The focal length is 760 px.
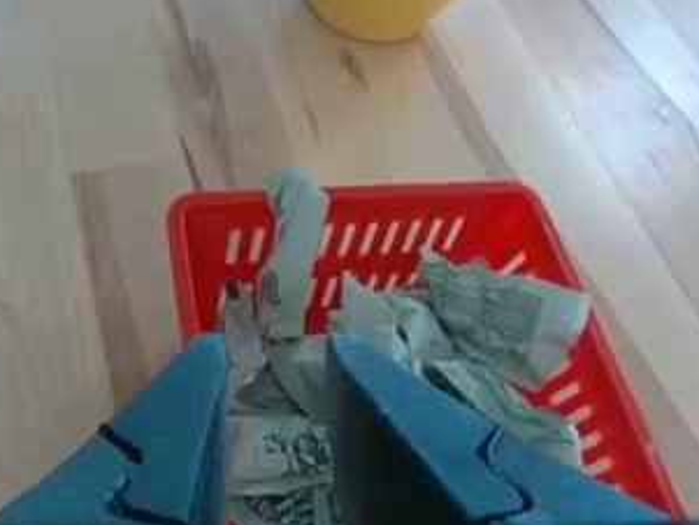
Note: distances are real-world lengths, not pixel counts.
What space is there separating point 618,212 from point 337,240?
148mm

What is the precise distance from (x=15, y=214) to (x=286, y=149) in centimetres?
10.7

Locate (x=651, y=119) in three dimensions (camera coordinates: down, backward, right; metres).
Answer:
(-0.065, -0.366, 0.133)

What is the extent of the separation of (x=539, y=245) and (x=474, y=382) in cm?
5.0

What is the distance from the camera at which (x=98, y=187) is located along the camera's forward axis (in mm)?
263

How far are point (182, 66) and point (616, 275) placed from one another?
189 millimetres

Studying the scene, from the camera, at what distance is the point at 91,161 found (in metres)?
0.269

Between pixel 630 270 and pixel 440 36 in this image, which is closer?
pixel 630 270

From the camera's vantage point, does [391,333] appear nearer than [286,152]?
Yes

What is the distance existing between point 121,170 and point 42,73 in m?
0.057

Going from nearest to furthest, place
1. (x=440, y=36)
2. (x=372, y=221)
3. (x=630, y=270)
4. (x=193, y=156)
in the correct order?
(x=372, y=221), (x=193, y=156), (x=630, y=270), (x=440, y=36)

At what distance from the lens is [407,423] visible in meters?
0.081

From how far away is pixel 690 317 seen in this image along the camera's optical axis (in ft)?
1.008

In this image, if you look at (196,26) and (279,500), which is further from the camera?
(196,26)

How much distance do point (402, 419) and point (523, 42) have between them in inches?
12.73

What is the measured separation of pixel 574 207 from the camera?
1.058ft

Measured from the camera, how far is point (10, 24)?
0.293m

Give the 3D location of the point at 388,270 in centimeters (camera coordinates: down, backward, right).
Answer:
(0.2, -24.7, 1.1)

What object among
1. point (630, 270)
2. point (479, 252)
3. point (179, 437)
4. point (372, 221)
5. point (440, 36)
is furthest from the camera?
point (440, 36)

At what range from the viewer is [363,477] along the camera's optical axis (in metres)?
0.091

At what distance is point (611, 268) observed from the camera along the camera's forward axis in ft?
1.016

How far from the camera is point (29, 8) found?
0.301 metres

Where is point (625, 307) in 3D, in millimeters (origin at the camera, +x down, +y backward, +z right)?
(17, -300, 100)
